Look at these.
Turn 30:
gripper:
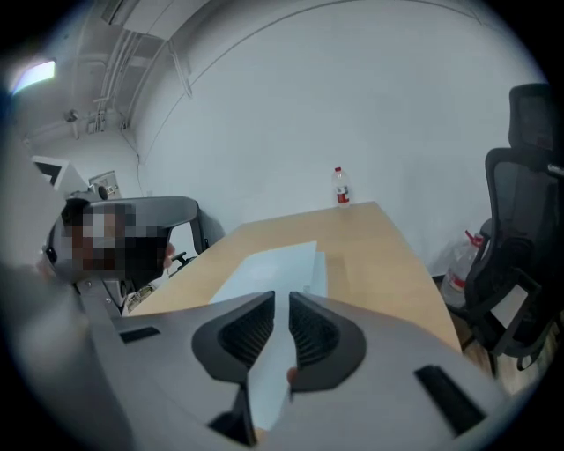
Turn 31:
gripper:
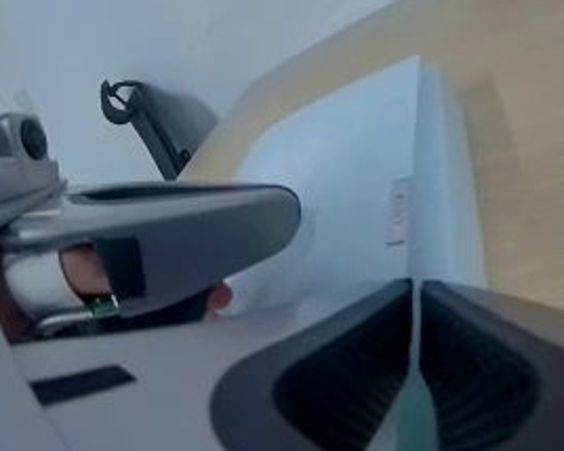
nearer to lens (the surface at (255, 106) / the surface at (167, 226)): surface at (167, 226)
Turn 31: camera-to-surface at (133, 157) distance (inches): 68.2
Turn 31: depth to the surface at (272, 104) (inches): 27.3
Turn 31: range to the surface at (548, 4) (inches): 8.5
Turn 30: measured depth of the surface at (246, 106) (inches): 26.2
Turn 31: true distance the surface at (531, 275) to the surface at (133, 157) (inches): 73.6
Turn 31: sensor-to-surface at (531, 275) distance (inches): 5.7
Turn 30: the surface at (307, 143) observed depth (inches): 26.3
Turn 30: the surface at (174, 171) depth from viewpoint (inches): 44.8
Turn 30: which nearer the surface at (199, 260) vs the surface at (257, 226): surface at (199, 260)
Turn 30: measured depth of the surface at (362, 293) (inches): 9.5
